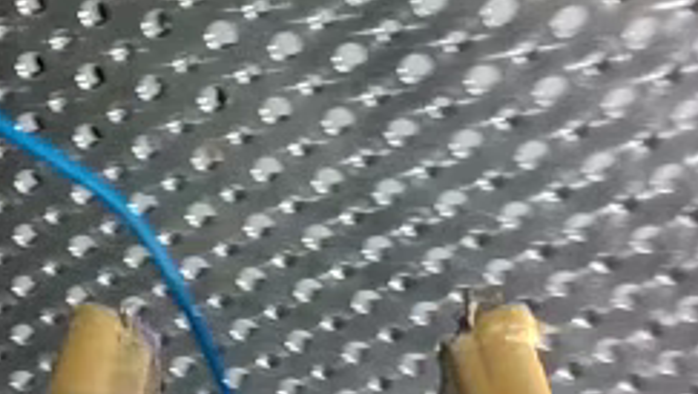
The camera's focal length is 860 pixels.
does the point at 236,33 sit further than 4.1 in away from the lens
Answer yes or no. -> Yes
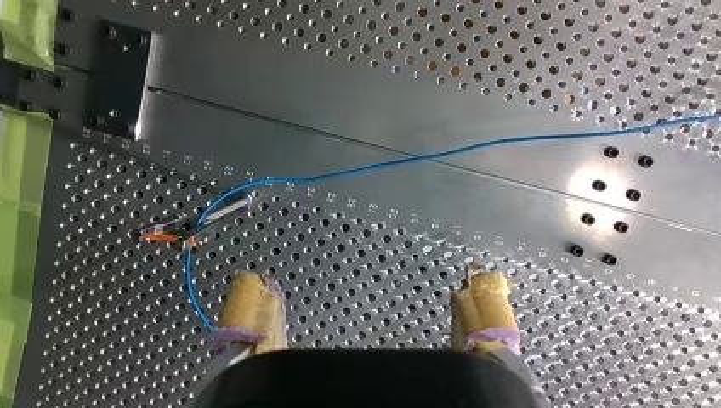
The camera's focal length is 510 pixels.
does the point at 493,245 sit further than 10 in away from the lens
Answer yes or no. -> Yes
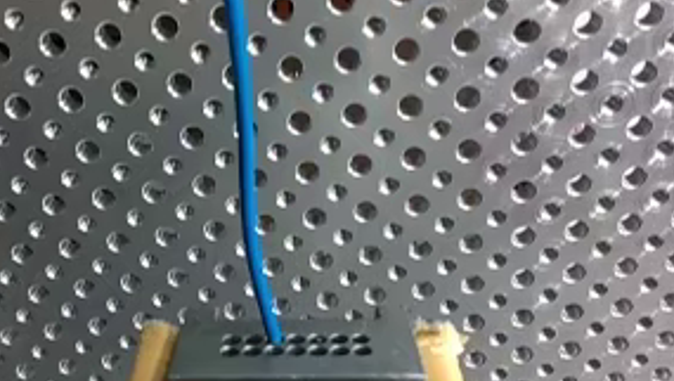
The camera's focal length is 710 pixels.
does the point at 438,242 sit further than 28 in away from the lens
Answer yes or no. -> No
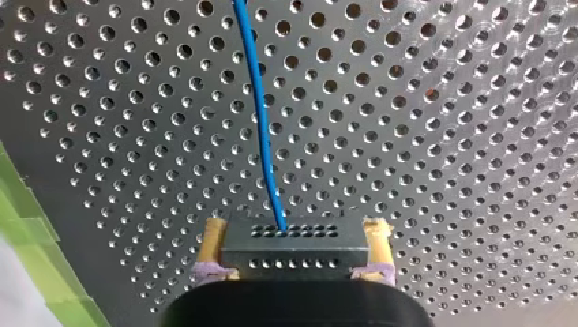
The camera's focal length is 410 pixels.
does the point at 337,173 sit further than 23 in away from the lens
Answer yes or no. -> No
